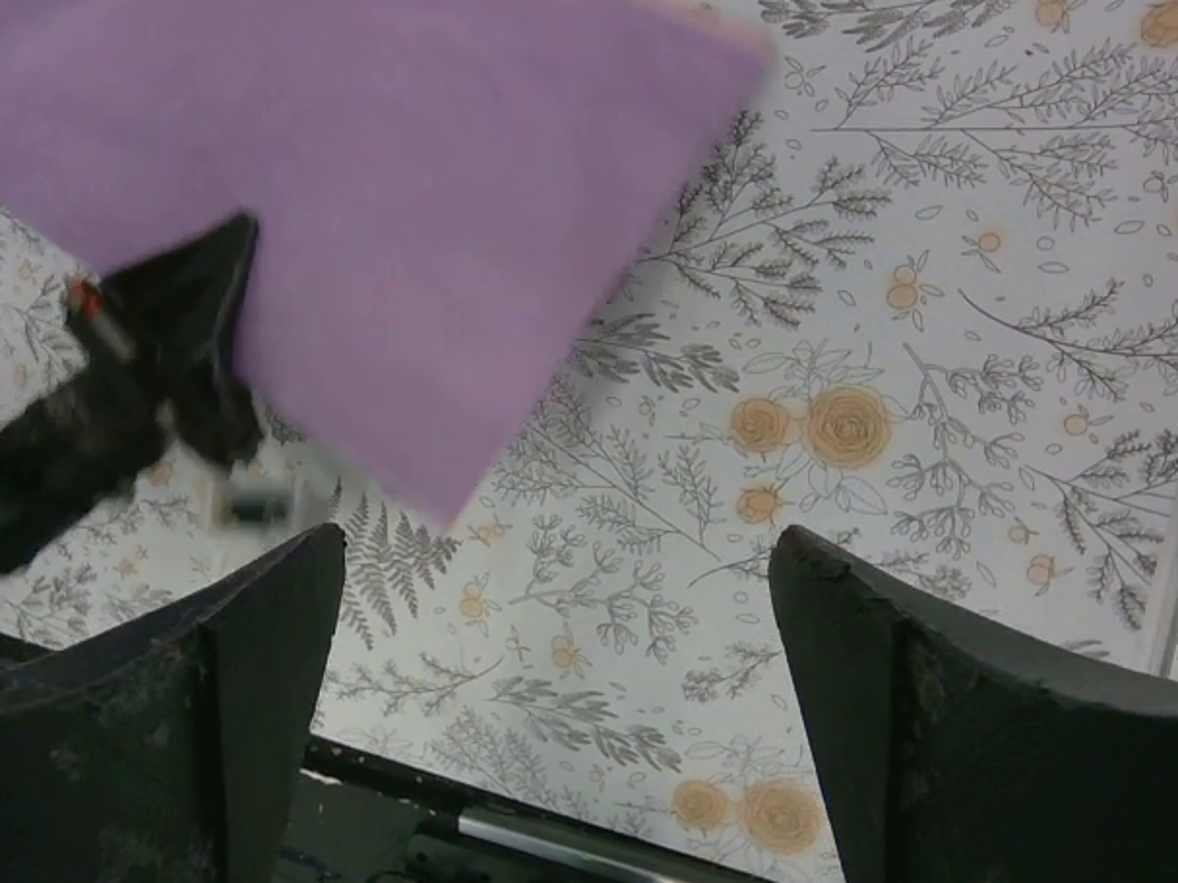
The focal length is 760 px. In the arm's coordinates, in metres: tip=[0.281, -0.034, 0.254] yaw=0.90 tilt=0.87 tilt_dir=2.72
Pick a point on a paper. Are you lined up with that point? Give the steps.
Paper: at (374, 200)
Spot straight below the gripper: (689, 462)
Error right in the picture ≈ -0.158 m
Error up in the picture ≈ 0.136 m
Picture right, in the arm's axes = (cos(yaw), sin(yaw)) = (cos(0.90), sin(0.90)) = (0.622, 0.783)
Picture up, in the arm's axes = (-sin(yaw), cos(yaw)) = (-0.783, 0.622)
Move = error right * picture right + error up * picture up = -0.158 * (0.622, 0.783) + 0.136 * (-0.783, 0.622) = (-0.205, -0.039) m
New position = tip + move = (0.281, -0.034) + (-0.205, -0.039) = (0.076, -0.073) m
Distance to move = sqrt((-0.205)^2 + (-0.039)^2) = 0.209 m
Lined up (within 0.02 m)? 0.209 >= 0.02, so no
